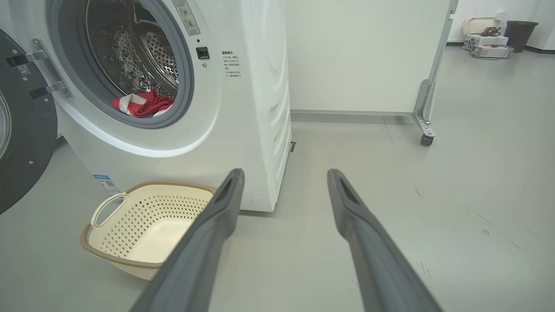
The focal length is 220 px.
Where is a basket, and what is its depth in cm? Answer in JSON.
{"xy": [133, 239], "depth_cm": 58.1}
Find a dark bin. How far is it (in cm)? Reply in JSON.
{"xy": [513, 30], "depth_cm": 182.6}
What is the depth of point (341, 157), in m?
0.89
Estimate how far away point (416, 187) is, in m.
0.73
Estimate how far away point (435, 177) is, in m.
0.76
